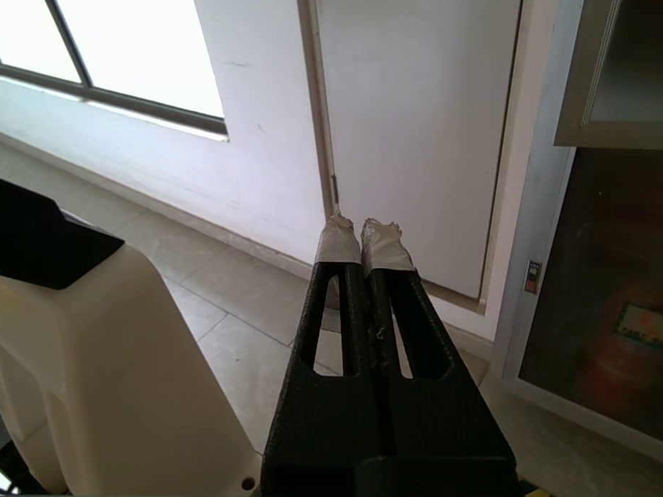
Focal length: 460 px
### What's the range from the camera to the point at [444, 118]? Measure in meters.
1.138 meters

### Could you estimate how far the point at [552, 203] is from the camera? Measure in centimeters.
85.1 centimeters

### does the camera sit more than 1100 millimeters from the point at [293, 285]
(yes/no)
yes

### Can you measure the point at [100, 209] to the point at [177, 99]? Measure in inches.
37.6 inches

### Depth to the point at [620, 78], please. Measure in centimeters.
49.9 centimeters

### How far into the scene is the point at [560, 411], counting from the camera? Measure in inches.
45.3 inches

